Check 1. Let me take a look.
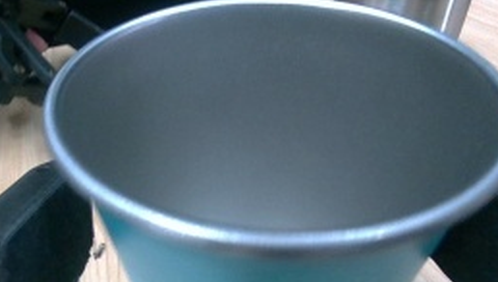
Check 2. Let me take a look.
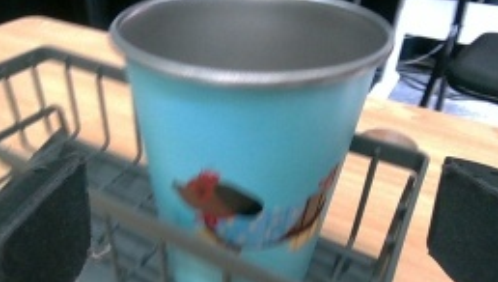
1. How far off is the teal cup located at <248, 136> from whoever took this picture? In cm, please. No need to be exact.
11 cm
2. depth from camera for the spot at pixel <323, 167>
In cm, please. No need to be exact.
13 cm
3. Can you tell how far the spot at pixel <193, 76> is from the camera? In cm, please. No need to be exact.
10 cm
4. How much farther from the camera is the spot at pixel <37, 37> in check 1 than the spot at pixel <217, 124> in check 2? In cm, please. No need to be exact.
16 cm
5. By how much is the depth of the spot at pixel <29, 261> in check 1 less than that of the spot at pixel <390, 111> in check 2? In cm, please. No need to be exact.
36 cm
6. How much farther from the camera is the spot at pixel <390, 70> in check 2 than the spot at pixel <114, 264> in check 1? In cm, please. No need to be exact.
163 cm
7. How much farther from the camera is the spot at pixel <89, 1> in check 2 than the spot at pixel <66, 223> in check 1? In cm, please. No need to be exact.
137 cm
